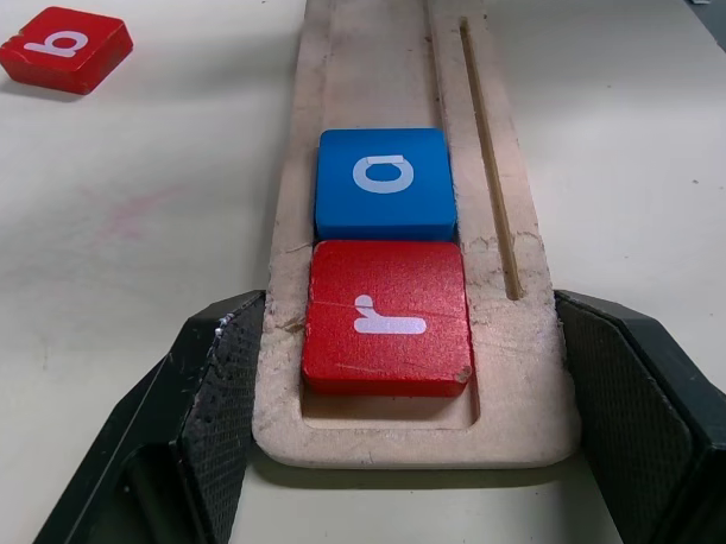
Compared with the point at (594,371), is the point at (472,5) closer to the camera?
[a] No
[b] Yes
a
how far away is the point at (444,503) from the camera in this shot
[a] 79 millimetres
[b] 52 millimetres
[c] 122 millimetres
a
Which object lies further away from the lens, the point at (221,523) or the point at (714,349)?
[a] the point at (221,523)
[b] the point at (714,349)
b
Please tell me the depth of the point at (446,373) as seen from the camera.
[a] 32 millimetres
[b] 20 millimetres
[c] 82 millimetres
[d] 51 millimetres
c
